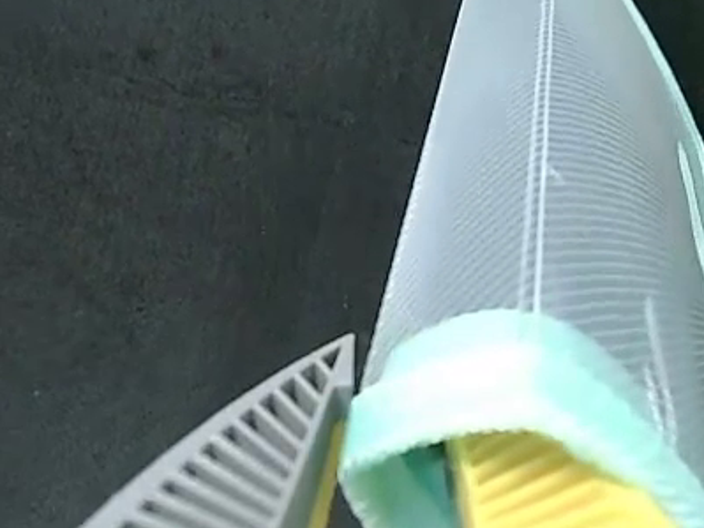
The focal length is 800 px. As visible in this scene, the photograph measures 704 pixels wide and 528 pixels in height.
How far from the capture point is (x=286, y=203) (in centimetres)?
29.7

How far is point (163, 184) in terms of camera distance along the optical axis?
0.997 feet

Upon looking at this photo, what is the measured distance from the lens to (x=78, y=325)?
0.998ft

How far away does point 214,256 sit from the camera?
0.30 metres

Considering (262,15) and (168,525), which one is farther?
(262,15)

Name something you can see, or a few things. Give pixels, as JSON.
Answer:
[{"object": "mint-green mesh pouch", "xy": [563, 209]}]

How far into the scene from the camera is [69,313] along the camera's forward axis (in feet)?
1.00

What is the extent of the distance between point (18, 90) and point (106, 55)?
36 mm

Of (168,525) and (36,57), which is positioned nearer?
(168,525)

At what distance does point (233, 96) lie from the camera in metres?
0.30

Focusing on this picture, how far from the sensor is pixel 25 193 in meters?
0.31

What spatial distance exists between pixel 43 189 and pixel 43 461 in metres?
0.10

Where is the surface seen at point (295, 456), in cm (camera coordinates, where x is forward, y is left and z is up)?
(10.2, 0.7, -2.4)

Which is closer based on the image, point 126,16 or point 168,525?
point 168,525

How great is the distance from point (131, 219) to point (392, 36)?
11.9cm

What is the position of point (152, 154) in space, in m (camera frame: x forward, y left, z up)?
(0.305, 0.075, 0.041)

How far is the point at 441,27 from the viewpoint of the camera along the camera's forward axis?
29.6cm

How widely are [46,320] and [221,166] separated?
0.09 meters
